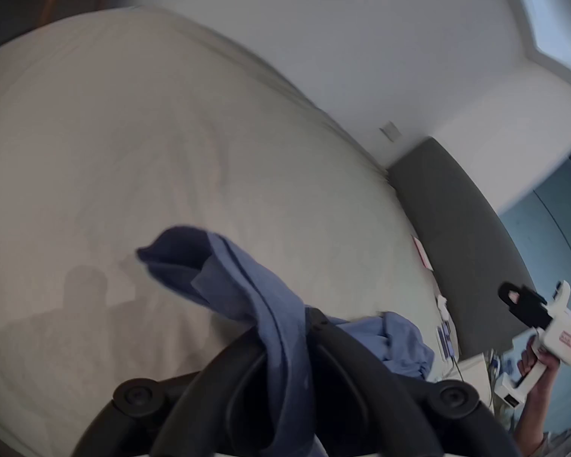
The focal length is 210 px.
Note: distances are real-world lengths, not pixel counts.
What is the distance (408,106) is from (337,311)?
150.8 centimetres

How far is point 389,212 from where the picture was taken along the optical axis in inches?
38.87

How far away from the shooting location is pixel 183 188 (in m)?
0.279

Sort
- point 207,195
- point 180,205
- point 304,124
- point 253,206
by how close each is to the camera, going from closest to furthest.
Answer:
point 180,205, point 207,195, point 253,206, point 304,124

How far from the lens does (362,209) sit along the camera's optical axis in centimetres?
72.0

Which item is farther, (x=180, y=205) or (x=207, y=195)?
(x=207, y=195)

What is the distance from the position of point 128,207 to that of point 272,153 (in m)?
0.359

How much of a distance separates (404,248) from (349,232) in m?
0.471

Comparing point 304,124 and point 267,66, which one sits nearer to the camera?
point 304,124

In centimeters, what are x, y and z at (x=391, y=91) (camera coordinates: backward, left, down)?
(-110.6, -69.3, -90.6)

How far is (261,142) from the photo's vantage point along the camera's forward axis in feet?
1.599

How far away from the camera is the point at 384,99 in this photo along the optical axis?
3.800 ft

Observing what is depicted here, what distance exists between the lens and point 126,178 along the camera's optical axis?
22.2 centimetres

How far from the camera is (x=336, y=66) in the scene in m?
1.004

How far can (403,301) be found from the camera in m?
0.580

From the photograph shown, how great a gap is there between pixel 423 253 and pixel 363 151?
2.668 ft

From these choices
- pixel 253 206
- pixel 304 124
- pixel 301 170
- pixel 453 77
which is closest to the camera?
pixel 253 206

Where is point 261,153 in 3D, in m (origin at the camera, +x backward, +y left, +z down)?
(-0.464, 0.056, -0.170)

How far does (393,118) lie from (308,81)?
673 millimetres

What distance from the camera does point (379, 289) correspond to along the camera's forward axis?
0.508 m

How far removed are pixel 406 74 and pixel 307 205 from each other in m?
1.299

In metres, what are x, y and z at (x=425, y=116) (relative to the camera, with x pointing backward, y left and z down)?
(-1.225, -1.037, -0.827)
